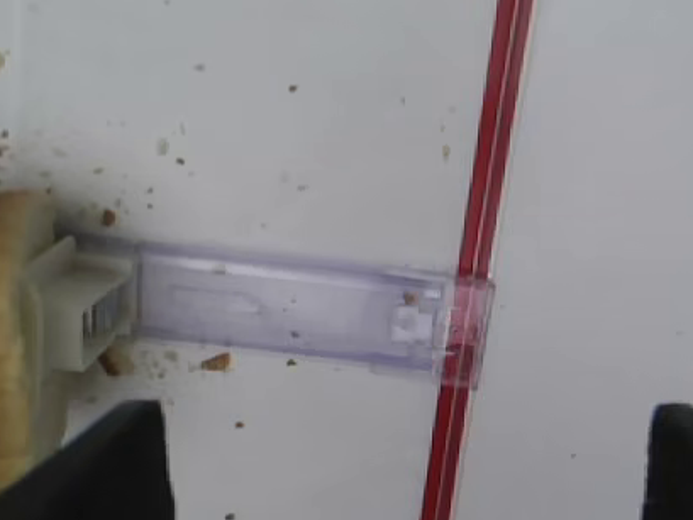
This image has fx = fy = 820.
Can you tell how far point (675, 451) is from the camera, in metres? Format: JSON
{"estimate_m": 0.105}
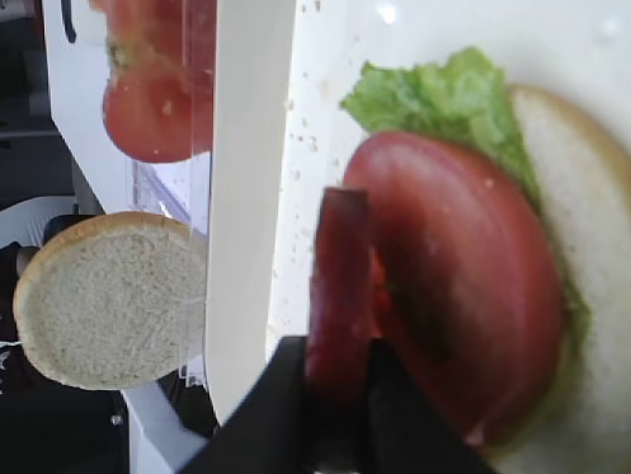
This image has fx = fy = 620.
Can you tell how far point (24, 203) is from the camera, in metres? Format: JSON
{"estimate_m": 2.031}
